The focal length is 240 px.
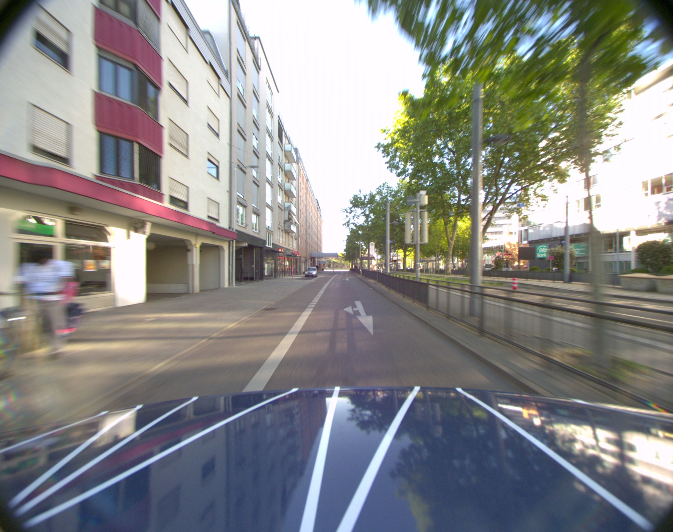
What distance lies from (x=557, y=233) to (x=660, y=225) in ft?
46.3

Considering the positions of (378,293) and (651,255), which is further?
(651,255)

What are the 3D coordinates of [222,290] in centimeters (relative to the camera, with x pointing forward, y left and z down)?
(1553, 754, 142)

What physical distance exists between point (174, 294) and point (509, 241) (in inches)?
3696

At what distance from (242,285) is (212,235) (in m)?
6.51

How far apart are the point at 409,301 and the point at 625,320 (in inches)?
241

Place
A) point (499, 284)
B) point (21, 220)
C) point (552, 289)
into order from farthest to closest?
1. point (499, 284)
2. point (552, 289)
3. point (21, 220)

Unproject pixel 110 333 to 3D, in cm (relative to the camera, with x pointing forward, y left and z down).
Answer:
(585, 563, 161)

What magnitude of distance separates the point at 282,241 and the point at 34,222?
84.9 feet

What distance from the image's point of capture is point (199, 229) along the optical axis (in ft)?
37.4

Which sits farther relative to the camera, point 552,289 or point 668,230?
point 668,230

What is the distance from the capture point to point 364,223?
29002mm

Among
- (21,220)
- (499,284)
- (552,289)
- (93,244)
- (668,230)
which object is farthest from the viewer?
(668,230)

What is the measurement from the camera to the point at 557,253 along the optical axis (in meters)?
34.6

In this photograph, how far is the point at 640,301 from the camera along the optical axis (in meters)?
10.0

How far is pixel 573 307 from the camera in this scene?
29.5ft

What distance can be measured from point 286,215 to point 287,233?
2.80 m

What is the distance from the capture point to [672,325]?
630 centimetres

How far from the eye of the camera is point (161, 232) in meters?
10.6

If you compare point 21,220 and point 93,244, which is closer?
point 21,220

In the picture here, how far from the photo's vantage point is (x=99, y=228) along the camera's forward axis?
7990 mm

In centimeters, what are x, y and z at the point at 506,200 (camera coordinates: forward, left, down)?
(2567, -1834, -738)

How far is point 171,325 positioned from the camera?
665cm
